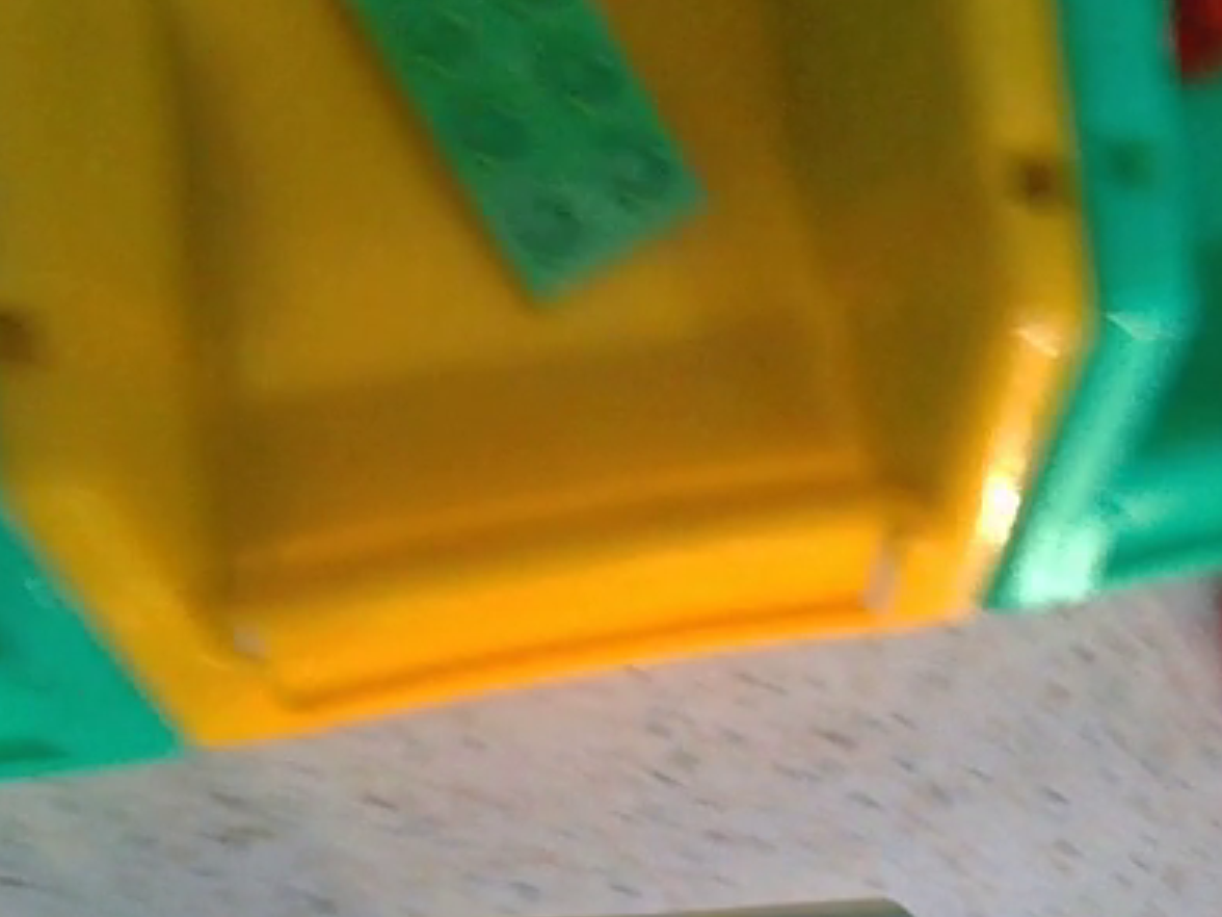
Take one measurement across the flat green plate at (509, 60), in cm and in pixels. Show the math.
True span: about 3.1 cm
Edge pixels: (423, 120), (600, 16)
Apparent span = sqrt((600 - 423)^2 + (120 - 16)^2) = 205 px
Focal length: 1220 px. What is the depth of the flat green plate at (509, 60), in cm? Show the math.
Distance = focal length * true span / apparent span = 1220 * 3.1 / 205 = 18.4 cm
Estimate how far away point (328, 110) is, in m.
0.20
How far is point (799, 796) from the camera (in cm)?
22.1
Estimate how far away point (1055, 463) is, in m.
0.16
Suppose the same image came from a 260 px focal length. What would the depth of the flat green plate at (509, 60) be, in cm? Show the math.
Distance = focal length * true span / apparent span = 260 * 3.1 / 205 = 3.9 cm
